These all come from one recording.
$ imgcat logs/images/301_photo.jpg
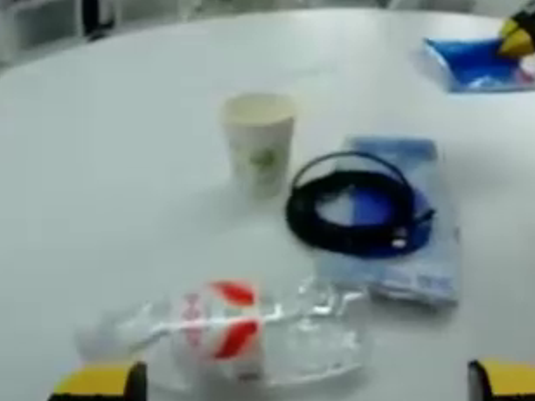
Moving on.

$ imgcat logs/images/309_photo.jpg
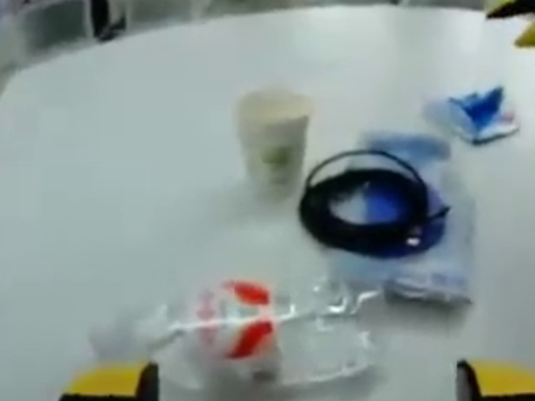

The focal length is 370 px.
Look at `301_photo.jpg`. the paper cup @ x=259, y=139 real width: 58 mm
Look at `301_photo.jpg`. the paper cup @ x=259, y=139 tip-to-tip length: 95 mm
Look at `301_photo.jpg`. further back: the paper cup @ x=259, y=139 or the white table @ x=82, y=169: the white table
